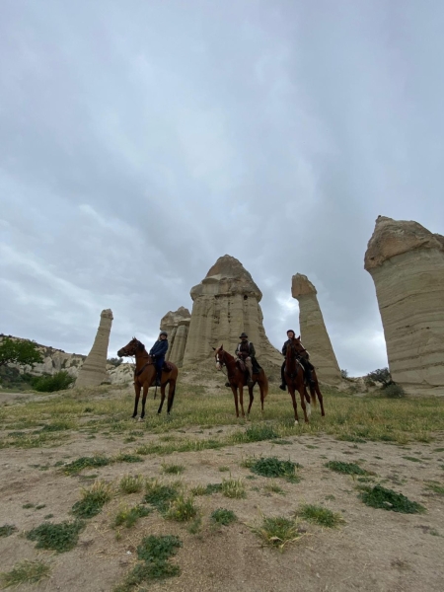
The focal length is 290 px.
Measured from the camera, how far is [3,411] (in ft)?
46.9

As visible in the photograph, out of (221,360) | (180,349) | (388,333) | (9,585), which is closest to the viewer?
(9,585)

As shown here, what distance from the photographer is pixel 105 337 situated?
3966cm

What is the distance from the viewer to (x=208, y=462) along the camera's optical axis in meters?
5.12

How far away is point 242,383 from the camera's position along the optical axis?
11.9m

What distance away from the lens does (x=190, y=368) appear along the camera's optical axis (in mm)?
32062

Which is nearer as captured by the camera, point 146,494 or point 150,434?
point 146,494

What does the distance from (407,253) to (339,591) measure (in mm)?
25410

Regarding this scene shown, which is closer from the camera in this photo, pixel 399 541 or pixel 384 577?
pixel 384 577

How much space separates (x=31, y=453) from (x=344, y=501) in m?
6.02

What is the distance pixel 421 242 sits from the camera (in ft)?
73.7

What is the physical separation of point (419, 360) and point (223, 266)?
88.4 feet

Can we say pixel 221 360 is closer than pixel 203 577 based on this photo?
No

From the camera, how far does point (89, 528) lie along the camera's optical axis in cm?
295

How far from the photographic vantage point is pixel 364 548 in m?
2.65

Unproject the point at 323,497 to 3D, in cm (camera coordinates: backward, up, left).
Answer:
(-374, -258, -129)

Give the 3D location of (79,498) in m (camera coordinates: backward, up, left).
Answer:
(-3.66, -2.53, 1.78)

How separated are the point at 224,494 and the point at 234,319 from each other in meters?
32.1

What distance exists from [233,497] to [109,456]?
315cm

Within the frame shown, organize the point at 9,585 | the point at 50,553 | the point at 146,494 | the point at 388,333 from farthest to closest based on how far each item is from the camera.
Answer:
1. the point at 388,333
2. the point at 146,494
3. the point at 50,553
4. the point at 9,585

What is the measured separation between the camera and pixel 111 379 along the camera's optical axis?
2277 inches

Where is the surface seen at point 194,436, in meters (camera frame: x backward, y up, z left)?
(-7.57, -3.63, 0.70)

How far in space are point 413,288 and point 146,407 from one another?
65.8 ft
